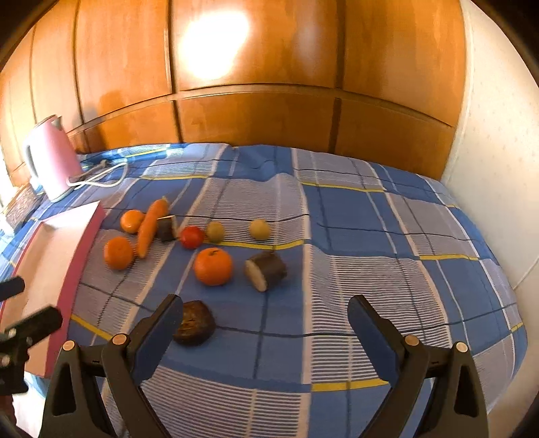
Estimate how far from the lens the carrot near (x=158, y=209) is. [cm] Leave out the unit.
27.0
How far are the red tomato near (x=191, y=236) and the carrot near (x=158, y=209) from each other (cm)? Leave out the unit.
8.4
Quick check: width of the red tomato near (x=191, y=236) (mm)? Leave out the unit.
29
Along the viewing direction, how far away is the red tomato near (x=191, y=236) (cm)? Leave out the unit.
23.7
